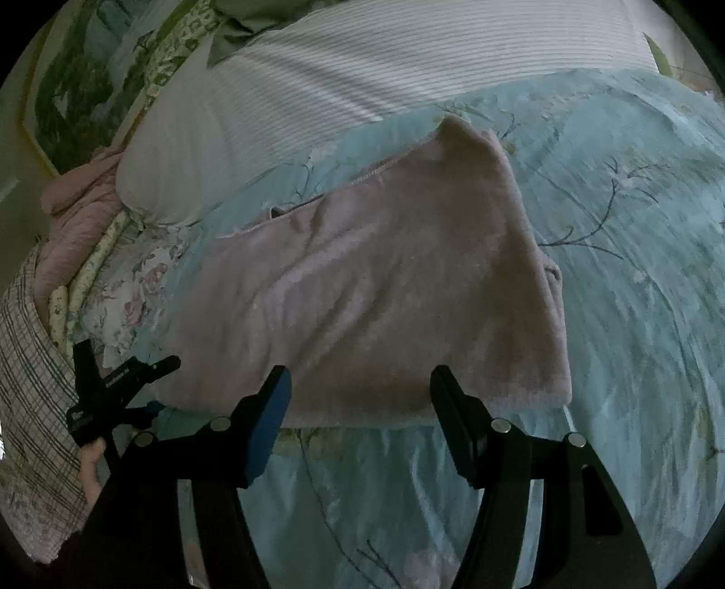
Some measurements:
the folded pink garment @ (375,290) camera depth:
8.5 inches
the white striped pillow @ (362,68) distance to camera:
14.8 inches
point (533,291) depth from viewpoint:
5.2 inches
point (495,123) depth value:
10.5 inches
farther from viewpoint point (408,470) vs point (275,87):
Point (275,87)
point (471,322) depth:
5.9 inches
